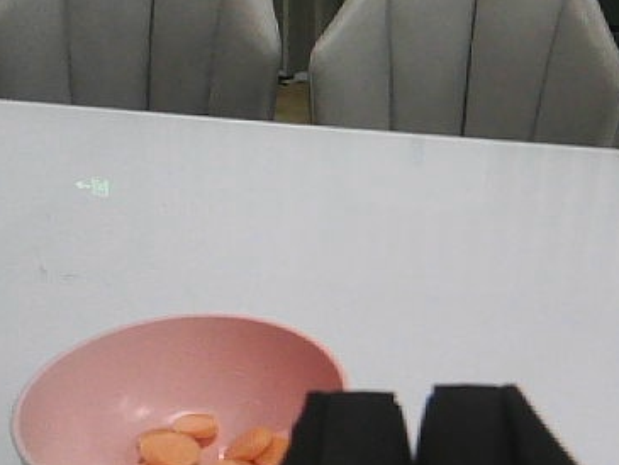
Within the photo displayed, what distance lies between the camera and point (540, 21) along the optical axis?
124.4cm

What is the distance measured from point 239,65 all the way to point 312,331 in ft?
2.841

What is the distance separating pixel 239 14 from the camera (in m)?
1.318

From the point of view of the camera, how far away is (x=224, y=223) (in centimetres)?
67.2

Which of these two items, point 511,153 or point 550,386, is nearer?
point 550,386

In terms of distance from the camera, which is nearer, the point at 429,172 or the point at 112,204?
the point at 112,204

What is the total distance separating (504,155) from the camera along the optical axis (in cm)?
84.4

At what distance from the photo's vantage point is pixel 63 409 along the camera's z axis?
38.0 cm

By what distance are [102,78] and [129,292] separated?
94.1cm

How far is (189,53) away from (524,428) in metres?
1.351

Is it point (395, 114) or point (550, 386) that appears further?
point (395, 114)

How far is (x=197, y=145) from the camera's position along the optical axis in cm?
85.0

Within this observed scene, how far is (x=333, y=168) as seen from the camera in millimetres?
795

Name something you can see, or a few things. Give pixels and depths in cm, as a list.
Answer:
- round pink bowl (170, 430): 40.4 cm

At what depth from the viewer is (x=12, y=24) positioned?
1.351 metres

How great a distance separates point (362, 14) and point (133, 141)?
1.783ft

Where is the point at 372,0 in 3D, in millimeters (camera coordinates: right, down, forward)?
(96, -355, 1275)

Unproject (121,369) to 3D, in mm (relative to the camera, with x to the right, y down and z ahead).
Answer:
(-89, 65, 412)
